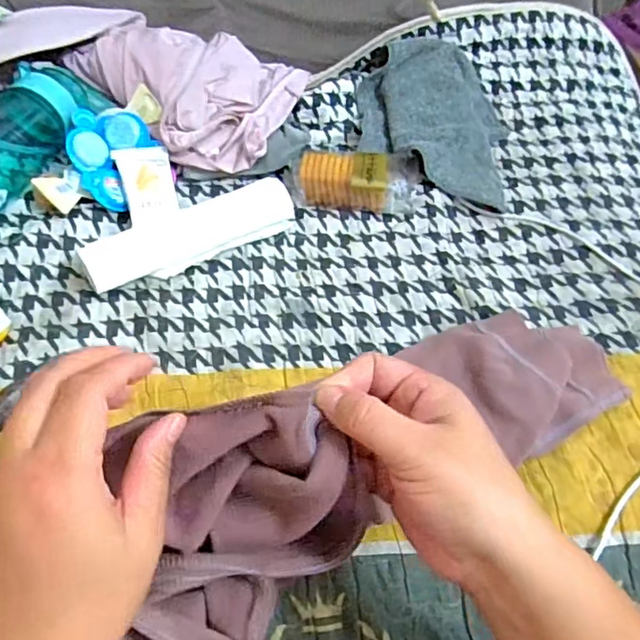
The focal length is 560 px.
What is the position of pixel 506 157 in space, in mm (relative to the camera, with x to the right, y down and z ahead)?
(199, -173, 603)

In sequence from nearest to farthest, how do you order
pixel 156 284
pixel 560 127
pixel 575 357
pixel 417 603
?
pixel 417 603 → pixel 575 357 → pixel 156 284 → pixel 560 127

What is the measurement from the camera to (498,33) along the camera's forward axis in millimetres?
666

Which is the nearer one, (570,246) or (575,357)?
(575,357)

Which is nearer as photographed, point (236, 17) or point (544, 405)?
point (544, 405)

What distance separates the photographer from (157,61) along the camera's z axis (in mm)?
550

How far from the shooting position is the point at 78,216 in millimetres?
517

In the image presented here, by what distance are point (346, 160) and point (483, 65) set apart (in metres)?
0.253

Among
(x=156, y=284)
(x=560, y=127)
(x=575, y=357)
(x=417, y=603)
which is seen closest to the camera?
(x=417, y=603)

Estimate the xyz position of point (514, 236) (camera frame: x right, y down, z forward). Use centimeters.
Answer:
(18.6, -8.0, 53.9)

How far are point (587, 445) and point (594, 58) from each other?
511 mm

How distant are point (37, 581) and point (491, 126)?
1.949ft

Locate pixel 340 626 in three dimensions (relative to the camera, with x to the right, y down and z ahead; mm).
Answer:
(13, 197, 363)

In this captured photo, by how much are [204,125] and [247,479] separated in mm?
395

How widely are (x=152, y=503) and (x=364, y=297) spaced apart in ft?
0.985

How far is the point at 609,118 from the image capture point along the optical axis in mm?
643

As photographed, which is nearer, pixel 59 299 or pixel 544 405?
pixel 544 405

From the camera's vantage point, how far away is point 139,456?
0.810 feet

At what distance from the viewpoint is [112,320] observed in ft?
1.518

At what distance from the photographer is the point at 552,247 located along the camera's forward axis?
0.528 meters

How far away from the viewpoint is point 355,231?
0.550 meters

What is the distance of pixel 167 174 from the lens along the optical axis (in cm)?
54.0

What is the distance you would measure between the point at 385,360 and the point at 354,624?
0.196m
